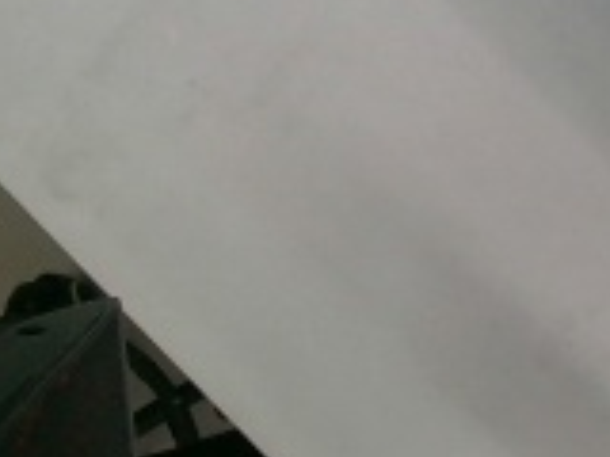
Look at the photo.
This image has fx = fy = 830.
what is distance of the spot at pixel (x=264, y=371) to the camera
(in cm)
19 centimeters
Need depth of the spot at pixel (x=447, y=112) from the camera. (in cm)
18 centimeters
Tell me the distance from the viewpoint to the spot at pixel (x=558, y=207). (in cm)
18 centimeters
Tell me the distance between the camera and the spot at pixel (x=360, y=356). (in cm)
19 centimeters
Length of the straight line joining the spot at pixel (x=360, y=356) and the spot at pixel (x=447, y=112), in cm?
6 centimeters
